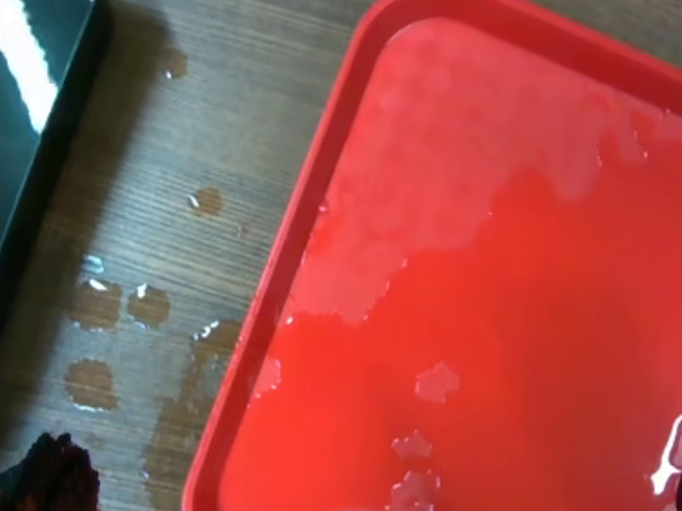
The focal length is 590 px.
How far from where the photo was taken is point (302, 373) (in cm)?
27.4

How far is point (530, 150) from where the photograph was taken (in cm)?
28.2

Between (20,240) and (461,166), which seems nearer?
(20,240)

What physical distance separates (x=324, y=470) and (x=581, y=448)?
12.6cm

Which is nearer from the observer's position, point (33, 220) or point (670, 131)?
point (33, 220)

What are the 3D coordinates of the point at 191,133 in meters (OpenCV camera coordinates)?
(-0.068, -0.056, 0.277)

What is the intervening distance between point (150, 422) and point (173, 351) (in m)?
0.03

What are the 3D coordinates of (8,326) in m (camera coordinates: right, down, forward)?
(-0.146, 0.032, 0.271)

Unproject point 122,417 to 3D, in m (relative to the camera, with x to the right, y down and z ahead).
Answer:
(-0.098, 0.073, 0.273)

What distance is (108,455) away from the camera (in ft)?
0.89

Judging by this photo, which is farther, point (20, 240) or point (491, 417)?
point (491, 417)

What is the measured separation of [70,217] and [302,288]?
0.11m

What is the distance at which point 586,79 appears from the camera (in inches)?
11.19

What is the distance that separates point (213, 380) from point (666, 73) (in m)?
0.26

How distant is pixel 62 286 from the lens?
27.3 centimetres

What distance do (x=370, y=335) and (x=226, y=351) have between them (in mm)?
66

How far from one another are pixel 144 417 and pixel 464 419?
0.486 feet

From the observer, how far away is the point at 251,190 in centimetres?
27.8

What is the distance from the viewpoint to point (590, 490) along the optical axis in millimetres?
280

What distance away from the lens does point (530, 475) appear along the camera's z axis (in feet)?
0.91

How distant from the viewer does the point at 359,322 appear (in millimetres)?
276
